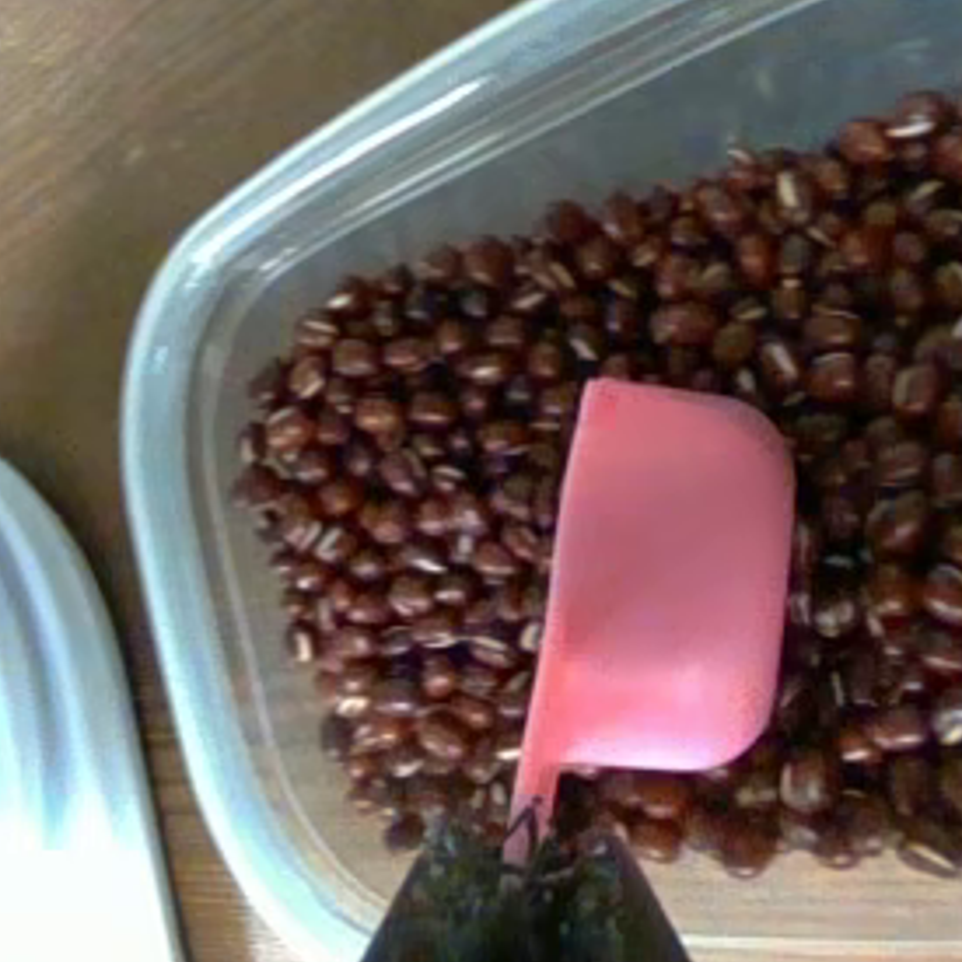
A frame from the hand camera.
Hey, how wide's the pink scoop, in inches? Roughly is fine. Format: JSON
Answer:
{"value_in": 1}
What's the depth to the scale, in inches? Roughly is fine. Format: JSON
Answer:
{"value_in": 13}
